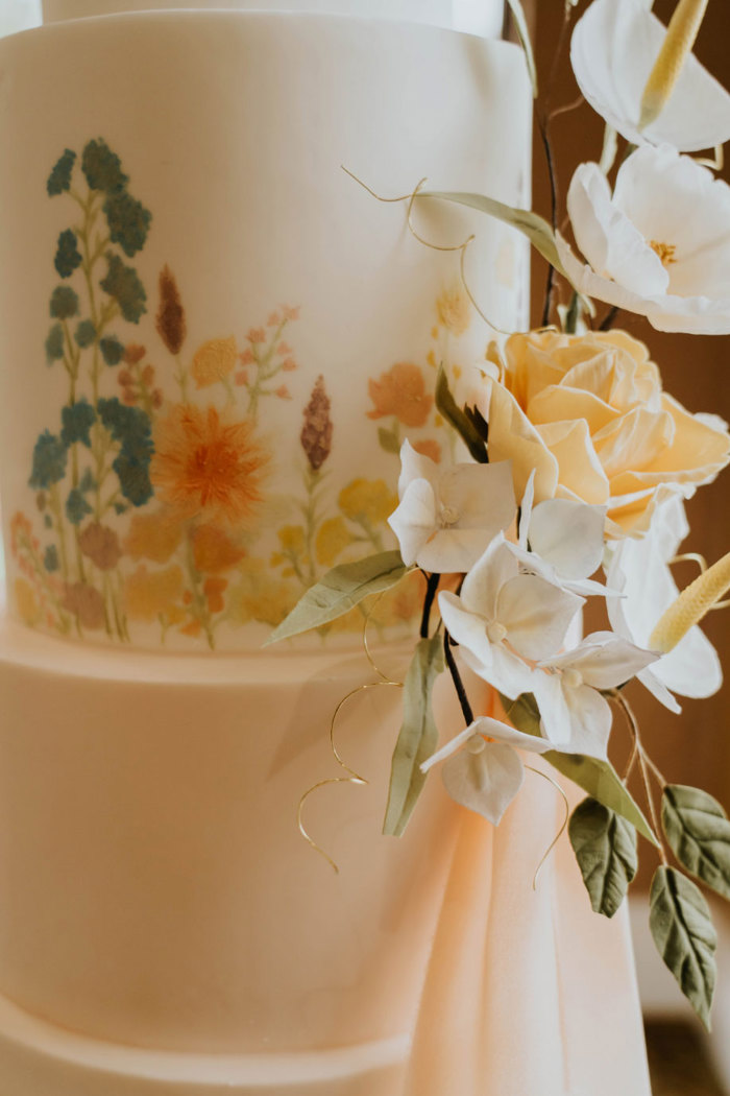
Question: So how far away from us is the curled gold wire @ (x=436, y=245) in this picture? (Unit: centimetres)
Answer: 46.4 centimetres

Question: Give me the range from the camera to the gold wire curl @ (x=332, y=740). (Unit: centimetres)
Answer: 46.4 centimetres

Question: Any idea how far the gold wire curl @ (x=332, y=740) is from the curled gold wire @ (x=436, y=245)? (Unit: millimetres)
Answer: 140 millimetres

